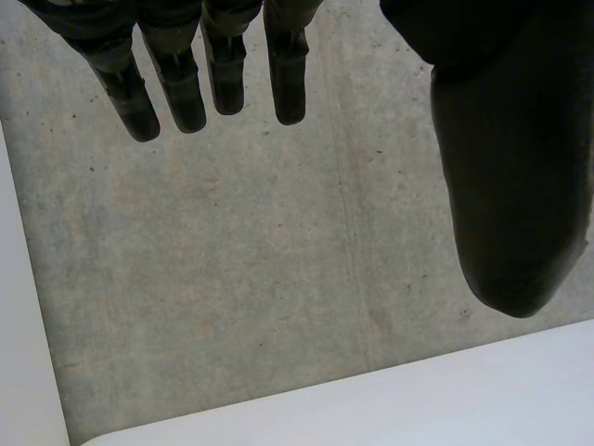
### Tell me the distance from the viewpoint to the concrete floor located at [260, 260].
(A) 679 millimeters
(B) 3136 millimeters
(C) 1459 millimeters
A

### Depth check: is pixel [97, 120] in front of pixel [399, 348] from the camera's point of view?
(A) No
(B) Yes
B

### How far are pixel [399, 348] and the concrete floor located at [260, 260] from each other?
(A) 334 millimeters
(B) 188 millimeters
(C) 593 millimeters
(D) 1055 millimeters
A

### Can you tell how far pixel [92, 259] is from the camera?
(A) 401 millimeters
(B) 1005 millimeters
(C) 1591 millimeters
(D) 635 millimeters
D

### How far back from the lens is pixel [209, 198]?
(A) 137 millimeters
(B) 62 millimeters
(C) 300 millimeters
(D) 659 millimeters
D

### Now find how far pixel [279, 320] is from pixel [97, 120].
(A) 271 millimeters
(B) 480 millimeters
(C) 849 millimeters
B

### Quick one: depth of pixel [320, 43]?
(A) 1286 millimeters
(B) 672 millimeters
B

